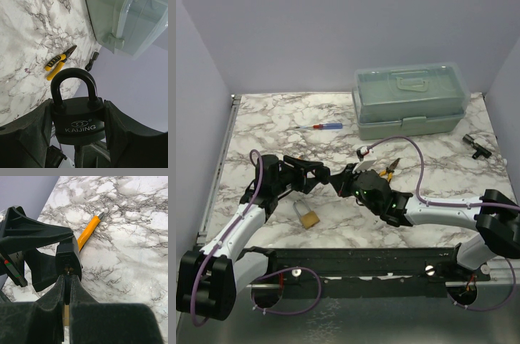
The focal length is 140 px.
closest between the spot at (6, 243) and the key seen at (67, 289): The key seen at (67, 289)
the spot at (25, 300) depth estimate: 42.4 cm
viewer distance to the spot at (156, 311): 24.1 cm
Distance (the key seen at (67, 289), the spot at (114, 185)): 38.9 cm
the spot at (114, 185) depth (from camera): 39.7 cm
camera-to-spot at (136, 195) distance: 34.5 cm
